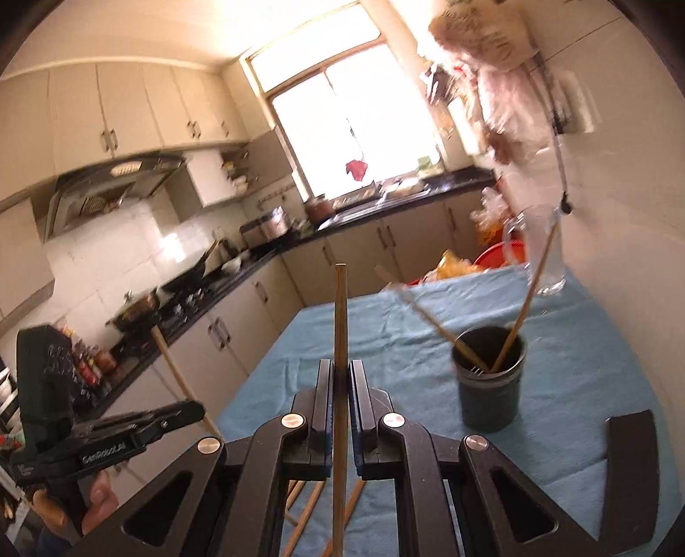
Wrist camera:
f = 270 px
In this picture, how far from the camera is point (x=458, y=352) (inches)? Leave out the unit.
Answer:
10.2
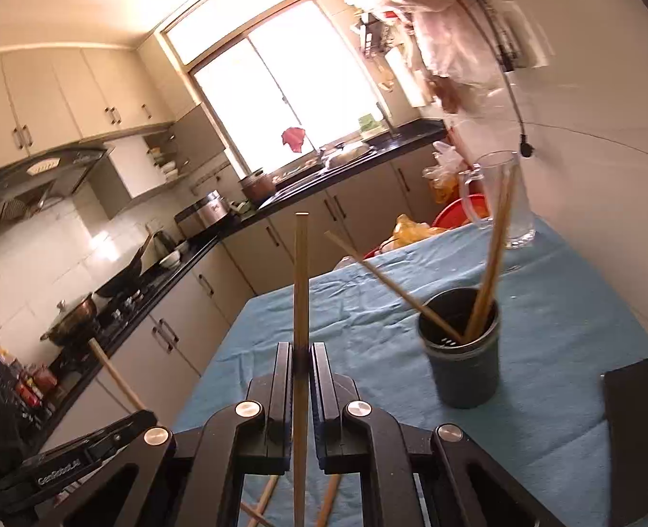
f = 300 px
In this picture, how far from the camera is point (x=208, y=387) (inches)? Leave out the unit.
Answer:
18.9
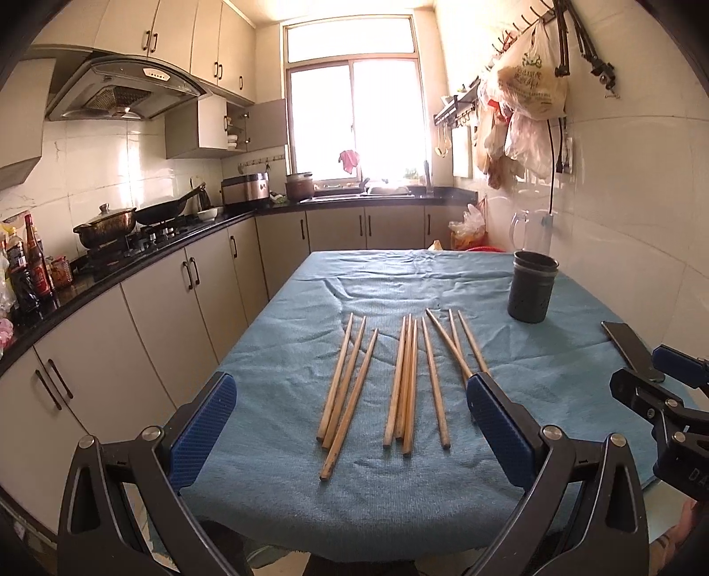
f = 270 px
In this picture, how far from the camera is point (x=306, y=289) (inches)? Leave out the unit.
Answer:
21.3
